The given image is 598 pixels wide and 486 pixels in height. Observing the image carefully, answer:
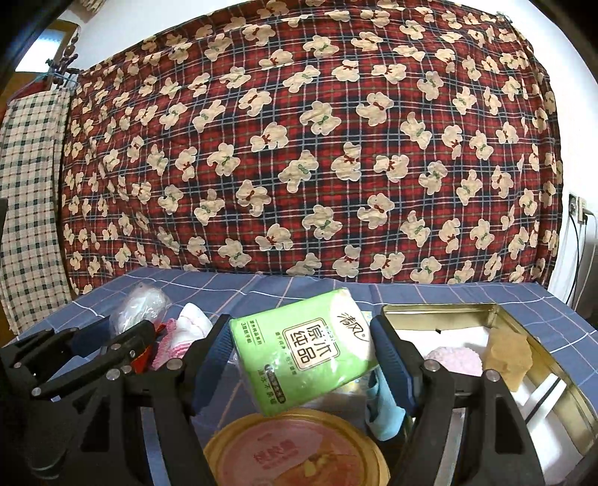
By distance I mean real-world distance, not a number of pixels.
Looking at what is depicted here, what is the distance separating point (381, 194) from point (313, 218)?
14.4 centimetres

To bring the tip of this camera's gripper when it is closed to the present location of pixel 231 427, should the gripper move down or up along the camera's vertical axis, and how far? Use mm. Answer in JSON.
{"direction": "down", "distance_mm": 71}

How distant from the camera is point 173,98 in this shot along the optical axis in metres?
0.40

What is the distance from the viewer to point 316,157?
1.321 ft

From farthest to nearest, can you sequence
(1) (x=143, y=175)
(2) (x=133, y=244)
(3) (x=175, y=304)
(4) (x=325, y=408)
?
(2) (x=133, y=244)
(1) (x=143, y=175)
(3) (x=175, y=304)
(4) (x=325, y=408)

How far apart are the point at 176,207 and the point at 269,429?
49.3 centimetres

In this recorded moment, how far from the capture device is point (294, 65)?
1.192ft

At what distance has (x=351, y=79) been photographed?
0.35 m

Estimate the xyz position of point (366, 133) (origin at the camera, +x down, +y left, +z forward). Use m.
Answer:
(-0.236, -0.123, 0.379)

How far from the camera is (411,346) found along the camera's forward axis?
0.278 feet

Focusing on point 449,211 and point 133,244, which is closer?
point 449,211

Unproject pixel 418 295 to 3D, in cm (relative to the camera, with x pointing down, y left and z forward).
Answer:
(7.5, -23.0, 40.8)

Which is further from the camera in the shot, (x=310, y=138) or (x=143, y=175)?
(x=143, y=175)

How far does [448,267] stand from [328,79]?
0.48 m

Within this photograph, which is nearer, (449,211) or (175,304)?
(175,304)

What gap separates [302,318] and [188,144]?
0.48 metres

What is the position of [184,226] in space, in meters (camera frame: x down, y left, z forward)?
(-0.072, 0.270, 0.476)

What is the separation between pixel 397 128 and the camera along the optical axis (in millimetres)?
371

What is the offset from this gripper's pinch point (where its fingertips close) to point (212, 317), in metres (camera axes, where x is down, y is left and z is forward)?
(0.055, 0.138, 0.194)

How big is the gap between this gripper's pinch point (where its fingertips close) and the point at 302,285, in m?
0.32

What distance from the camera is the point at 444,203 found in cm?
41.5

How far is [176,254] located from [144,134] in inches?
13.03

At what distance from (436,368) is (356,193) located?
394 mm

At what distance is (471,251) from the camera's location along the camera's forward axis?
43.2cm

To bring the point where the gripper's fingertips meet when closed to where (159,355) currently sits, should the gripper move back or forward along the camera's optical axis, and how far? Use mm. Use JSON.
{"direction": "forward", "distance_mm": 71}

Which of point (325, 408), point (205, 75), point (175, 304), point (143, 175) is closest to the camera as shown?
point (325, 408)

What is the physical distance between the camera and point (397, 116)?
0.36 metres
